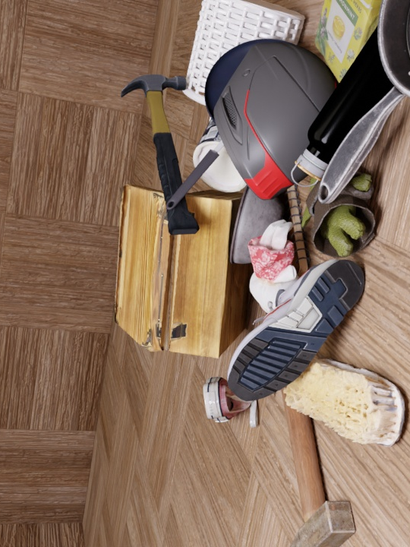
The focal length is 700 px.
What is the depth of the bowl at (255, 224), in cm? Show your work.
Edges: (252, 191), (232, 263)
Actual span ≈ 12.4 cm
Span in pixels = √((252 - 232)² + (263 - 191)²) = 75 px
Depth = focal length · actual span / span in pixels = 700 · 12.4 / 75 = 115.7 cm
